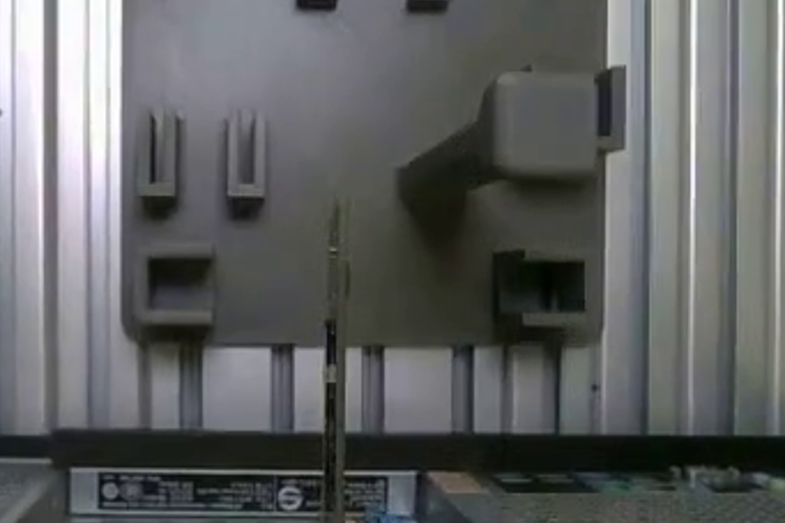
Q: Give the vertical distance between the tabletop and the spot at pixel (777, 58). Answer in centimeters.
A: 0.0 cm
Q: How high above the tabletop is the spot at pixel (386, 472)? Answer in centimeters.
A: 1.7 cm
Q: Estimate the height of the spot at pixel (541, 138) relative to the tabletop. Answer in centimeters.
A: 14.6 cm
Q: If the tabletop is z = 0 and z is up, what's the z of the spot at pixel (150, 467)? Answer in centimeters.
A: 1.6 cm
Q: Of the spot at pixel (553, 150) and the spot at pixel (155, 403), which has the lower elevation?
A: The spot at pixel (155, 403)
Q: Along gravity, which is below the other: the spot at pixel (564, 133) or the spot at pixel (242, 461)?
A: The spot at pixel (242, 461)
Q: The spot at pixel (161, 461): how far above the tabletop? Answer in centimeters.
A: 1.6 cm
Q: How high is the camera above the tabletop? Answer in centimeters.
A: 39.0 cm
